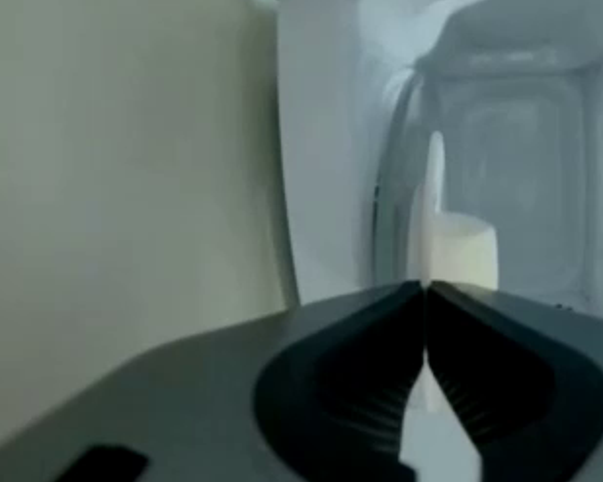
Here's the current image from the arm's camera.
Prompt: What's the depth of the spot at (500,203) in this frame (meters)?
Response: about 0.264 meters

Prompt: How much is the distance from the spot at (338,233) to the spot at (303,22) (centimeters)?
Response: about 10.1 centimeters

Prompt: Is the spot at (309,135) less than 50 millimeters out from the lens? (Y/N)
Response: N

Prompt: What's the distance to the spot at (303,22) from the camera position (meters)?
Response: about 0.115 meters

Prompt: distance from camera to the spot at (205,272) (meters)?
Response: about 0.146 meters

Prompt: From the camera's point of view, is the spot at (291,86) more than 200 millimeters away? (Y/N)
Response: N

